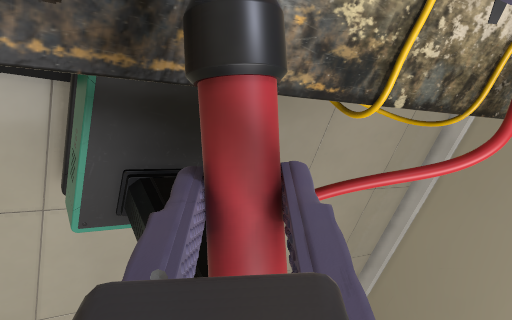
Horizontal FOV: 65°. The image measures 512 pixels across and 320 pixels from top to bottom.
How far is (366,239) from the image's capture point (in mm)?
2073

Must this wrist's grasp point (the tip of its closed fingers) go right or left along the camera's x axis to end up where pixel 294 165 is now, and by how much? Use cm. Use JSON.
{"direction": "right", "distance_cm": 2.0}

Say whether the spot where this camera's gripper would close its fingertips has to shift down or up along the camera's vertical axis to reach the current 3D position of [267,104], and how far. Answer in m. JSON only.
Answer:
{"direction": "up", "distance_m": 0.029}

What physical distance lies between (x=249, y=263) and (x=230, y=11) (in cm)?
8.8

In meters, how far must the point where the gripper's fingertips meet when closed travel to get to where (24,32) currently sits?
0.123

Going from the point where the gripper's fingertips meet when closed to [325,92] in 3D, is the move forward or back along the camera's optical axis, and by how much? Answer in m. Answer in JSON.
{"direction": "forward", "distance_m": 0.127}

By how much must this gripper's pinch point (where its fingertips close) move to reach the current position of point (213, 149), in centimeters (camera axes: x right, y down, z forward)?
(-1.0, -1.3, -2.3)

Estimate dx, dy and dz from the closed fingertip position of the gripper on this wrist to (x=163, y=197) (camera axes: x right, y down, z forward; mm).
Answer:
(-188, 69, 666)

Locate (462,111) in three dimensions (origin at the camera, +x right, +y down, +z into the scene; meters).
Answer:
(0.206, -0.048, 0.400)

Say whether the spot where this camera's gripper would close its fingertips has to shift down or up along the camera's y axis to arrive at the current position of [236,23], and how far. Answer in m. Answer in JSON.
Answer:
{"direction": "up", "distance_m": 0.056}

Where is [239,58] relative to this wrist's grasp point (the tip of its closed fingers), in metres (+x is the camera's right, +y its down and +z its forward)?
(-0.001, -0.044, -0.032)

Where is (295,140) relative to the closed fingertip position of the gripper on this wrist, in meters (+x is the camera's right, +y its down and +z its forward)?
(0.145, -0.078, 1.252)

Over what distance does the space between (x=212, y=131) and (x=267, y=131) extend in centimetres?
2.0

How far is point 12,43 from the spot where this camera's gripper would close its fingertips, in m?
0.125

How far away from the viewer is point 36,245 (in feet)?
3.761

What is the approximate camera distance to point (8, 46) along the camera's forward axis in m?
0.184

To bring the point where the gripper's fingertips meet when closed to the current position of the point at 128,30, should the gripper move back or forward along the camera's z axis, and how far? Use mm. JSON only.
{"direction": "forward", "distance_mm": 37}

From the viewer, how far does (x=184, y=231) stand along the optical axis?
0.391ft

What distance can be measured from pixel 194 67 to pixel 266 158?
4.1 centimetres

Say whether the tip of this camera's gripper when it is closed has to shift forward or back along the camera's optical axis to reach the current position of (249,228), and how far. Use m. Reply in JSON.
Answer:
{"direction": "back", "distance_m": 0.026}
